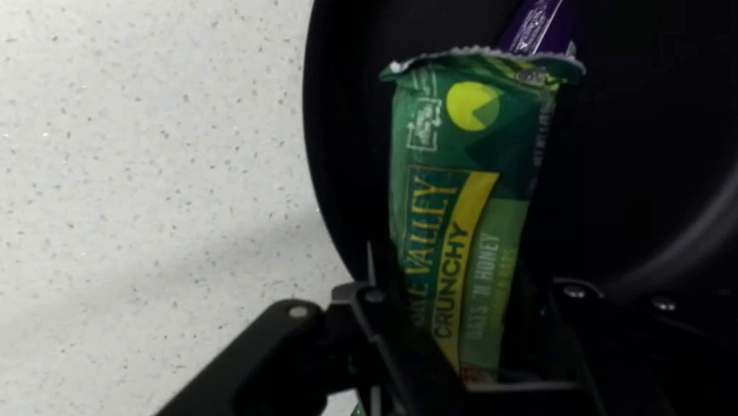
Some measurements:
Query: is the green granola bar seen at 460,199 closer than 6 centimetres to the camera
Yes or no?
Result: no
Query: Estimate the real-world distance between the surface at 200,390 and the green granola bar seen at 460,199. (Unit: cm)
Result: About 8.2 centimetres apart.
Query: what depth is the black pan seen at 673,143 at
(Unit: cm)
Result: It's roughly 28.7 centimetres from the lens.
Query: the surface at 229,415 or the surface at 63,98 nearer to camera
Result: Going with the surface at 229,415.
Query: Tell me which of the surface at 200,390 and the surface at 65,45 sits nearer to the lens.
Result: The surface at 200,390 is the nearer one.
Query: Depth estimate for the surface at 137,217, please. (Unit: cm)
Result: About 25.5 centimetres from the camera.
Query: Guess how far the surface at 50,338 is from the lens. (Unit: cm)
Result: I'd estimate 26.3 centimetres.
